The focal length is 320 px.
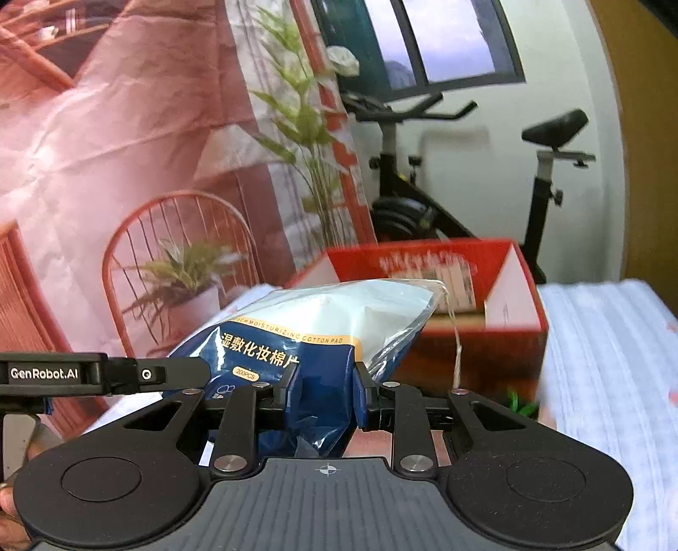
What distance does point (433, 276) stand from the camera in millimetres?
460

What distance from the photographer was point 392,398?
0.09 meters

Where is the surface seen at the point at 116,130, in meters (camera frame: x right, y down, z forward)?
(-0.448, -0.354, 0.500)

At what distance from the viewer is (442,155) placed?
1.20 meters

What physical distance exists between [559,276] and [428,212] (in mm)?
650

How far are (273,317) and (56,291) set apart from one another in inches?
23.42

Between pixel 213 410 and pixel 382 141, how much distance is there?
1.19 m

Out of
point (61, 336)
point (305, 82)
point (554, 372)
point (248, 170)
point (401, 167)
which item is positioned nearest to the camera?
point (554, 372)

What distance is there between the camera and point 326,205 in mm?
987

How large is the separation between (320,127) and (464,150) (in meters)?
0.63

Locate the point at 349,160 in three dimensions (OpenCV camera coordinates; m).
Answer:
(0.084, -0.470, 1.031)

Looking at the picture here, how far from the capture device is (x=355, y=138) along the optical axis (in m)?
1.18

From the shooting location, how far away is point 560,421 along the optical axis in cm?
24.5

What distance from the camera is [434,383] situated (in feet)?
0.92

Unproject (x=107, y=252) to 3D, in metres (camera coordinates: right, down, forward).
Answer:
(-0.454, -0.090, 0.541)

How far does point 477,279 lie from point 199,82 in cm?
76.0

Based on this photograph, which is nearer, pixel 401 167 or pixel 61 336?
pixel 61 336

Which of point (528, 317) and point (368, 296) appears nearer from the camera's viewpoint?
point (368, 296)

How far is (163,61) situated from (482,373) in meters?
0.87

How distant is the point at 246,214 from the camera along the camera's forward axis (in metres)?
0.79

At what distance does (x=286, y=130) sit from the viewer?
829mm

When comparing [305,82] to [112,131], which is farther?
[305,82]

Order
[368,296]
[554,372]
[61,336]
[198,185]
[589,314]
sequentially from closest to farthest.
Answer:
[368,296], [554,372], [589,314], [61,336], [198,185]
